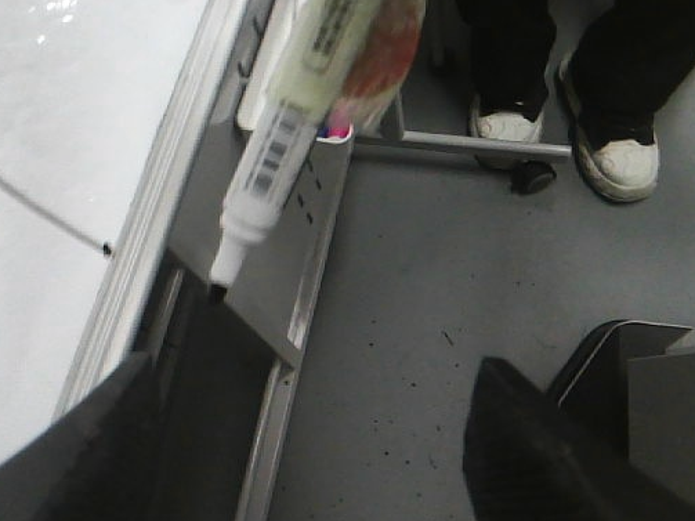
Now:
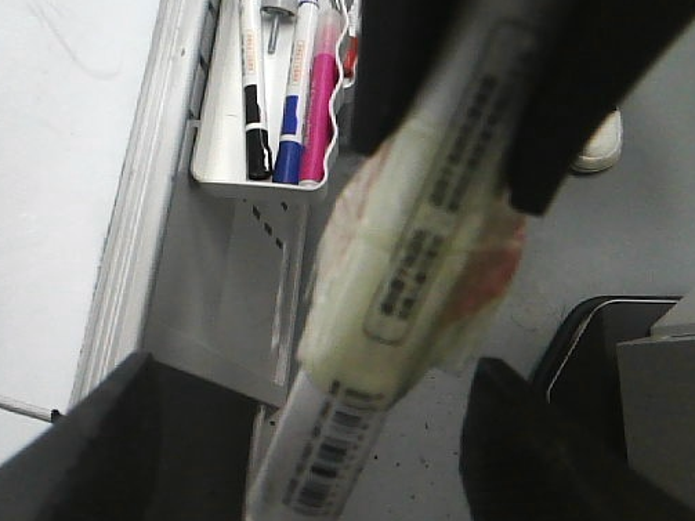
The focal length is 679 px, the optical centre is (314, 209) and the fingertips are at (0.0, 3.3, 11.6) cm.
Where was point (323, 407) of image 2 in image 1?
[274, 118]
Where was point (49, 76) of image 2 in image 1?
out of view
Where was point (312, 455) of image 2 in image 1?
[264, 154]
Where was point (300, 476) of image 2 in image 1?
[255, 169]
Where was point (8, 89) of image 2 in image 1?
out of view
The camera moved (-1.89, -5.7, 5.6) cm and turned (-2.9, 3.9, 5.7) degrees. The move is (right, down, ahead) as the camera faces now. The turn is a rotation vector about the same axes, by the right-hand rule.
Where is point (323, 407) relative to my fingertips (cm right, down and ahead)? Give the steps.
In image 1: (274, 118)
Lens distortion: small
With the camera's turn undone = (274, 118) rotated by (2.9, -3.9, -5.7) degrees = (216, 89)
Disparity in y = 89 - 407 = -318 px
Pixels from centre = 89 - 209 = -120 px
Depth = (focal length · move down - pixels from centre · move ahead) / disparity = (679 · (-5.7) - (-120) · 5.6) / (-318) = (-3870.3 - (-672)) / (-318) = -3198.3 / (-318) = 10.1 cm
Right of the camera = (x - centre x) · depth / focal length = (323 - 314) · 10.1 / 679 = 0.1 cm
Down from the camera = (y - centre y) · depth / focal length = (407 - 209) · 10.1 / 679 = 2.9 cm
From the fingertips = (right, down, depth) - fingertips = (0.1, 2.9, 10.1) - (0.0, 3.3, 11.6) = (0.1, -0.4, -1.5) cm
Between the fingers? yes
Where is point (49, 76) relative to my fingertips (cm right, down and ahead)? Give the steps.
In image 1: out of view, so can't triangulate
Depth by eye ≈ 24.4 cm
Right of the camera = (x - centre x) · depth / focal length = (49 - 314) · 24.4 / 679 = -9.5 cm
Down from the camera = (y - centre y) · depth / focal length = (76 - 209) · 24.4 / 679 = -4.8 cm
From the fingertips = (right, down, depth) - fingertips = (-9.5, -4.8, 24.4) - (0.0, 3.3, 11.6) = (-9.5, -8.1, 12.8) cm
Between the fingers? no
